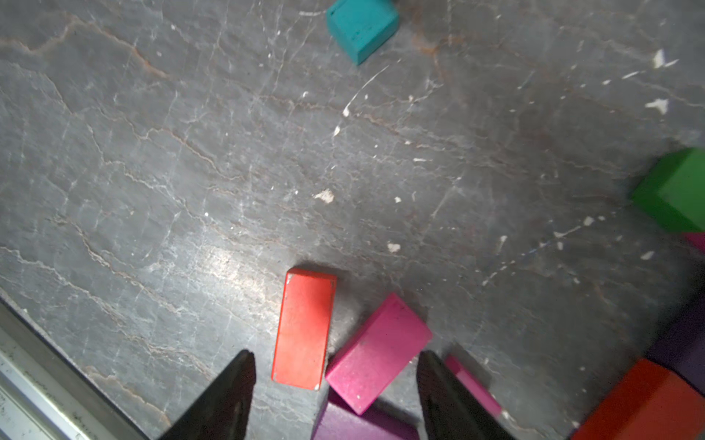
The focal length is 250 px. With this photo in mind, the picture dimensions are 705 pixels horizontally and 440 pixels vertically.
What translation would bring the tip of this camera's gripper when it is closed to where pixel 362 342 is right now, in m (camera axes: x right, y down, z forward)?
(0.012, 0.013, 0.044)

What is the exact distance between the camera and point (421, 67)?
0.486ft

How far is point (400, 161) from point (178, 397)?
0.20 metres

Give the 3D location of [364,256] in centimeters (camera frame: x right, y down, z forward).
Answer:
(1.5, 2.1, 15.2)

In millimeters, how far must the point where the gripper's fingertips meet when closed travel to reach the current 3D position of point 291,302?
54

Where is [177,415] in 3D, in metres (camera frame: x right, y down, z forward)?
(-0.106, 0.119, 0.161)

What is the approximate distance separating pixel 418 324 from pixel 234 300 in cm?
11.3

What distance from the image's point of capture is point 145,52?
0.529 feet

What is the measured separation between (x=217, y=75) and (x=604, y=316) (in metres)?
0.27

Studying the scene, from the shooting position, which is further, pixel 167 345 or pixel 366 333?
pixel 167 345

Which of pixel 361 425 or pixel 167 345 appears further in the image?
pixel 167 345

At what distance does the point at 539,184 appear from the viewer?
0.473 feet

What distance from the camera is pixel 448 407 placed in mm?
70

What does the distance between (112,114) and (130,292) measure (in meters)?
0.11

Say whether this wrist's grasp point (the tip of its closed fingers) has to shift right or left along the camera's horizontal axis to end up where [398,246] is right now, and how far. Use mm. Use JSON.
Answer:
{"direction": "right", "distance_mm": 35}

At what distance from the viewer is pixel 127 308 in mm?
163

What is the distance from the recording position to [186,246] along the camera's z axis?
0.16 m

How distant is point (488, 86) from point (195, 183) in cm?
18.8

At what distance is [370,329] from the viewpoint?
13.9 cm

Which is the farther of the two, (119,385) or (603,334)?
(119,385)

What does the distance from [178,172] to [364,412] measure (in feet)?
0.59

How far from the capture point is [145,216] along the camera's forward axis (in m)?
0.16

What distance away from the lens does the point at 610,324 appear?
0.14 m

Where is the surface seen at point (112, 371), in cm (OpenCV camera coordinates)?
(-15.1, 9.4, 16.4)

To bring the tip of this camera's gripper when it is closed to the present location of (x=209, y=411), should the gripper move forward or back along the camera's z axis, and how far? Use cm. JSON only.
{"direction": "back", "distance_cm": 3.0}
